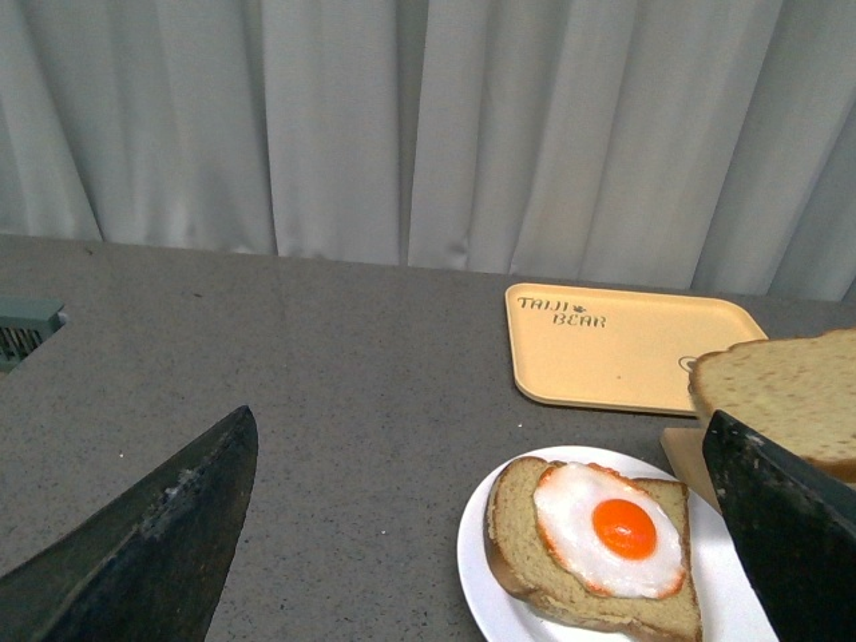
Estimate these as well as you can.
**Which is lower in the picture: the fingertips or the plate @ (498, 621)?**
The plate @ (498, 621).

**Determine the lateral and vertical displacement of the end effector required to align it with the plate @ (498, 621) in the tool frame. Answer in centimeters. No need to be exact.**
Right by 3 cm / down by 24 cm.

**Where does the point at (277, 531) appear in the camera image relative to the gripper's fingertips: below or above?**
Below.

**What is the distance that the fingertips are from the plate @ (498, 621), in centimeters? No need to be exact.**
Roughly 27 cm.

